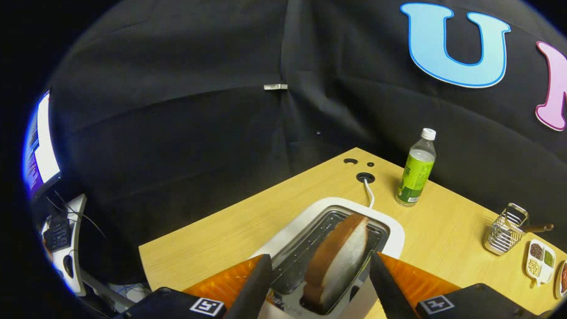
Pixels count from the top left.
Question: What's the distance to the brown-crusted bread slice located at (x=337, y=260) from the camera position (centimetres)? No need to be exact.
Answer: 11 centimetres.

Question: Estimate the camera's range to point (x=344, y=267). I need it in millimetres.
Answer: 125 millimetres.

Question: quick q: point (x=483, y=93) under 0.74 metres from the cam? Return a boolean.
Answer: True

